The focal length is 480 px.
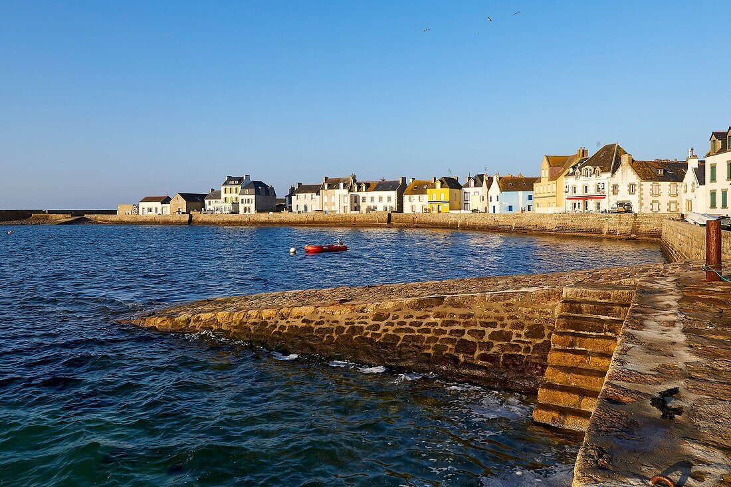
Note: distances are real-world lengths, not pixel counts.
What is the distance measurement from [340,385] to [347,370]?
91 centimetres

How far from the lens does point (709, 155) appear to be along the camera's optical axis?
4319 centimetres

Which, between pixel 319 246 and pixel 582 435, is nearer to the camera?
pixel 582 435

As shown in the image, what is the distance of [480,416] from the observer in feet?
28.5

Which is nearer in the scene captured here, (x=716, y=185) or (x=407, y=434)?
(x=407, y=434)

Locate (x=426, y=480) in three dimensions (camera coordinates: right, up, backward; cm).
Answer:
(85, -333, -678)

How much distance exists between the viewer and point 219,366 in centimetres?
1206

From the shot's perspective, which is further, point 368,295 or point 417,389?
point 368,295

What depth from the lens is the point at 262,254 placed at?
48.2m

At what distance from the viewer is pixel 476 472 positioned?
6871 millimetres

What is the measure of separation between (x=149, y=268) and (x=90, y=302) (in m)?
14.1

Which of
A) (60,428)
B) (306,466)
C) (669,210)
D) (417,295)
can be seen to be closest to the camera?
(306,466)

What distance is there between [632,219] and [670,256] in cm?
2600

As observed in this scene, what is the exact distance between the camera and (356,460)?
24.3 ft

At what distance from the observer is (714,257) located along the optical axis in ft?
32.4

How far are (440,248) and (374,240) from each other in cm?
1574

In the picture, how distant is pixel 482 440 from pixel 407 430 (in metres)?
1.28

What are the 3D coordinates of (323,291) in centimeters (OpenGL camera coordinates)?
(-143, -165, -1661)

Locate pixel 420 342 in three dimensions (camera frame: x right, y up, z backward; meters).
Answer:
(1.28, -2.31, -11.27)

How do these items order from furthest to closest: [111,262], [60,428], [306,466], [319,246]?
[319,246] > [111,262] > [60,428] > [306,466]

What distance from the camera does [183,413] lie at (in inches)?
368

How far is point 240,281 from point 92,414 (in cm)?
1936

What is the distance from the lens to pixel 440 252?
4634cm
